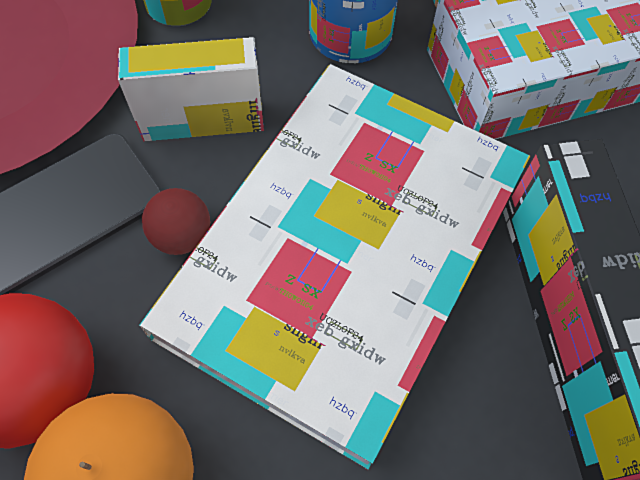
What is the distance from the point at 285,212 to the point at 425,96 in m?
0.157

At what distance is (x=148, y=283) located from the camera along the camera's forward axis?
0.421 meters

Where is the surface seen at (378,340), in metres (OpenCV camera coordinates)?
(0.034, 0.058, 0.376)

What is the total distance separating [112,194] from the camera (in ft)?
1.442

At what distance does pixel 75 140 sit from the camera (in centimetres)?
46.8

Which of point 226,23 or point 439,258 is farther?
point 226,23

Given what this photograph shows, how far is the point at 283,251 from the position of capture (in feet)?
1.312

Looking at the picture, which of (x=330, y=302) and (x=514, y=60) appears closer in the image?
(x=330, y=302)

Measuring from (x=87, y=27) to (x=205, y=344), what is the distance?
284mm

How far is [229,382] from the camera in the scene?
392 mm

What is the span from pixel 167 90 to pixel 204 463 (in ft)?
0.765

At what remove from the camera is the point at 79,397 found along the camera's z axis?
0.351 meters

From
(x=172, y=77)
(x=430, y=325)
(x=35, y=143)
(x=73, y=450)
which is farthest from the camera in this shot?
(x=35, y=143)

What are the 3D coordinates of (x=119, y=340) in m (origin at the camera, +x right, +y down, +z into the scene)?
(-0.125, 0.063, 0.404)

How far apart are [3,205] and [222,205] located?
14.6 cm

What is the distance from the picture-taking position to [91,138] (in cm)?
46.9

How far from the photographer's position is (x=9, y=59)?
49.4 cm
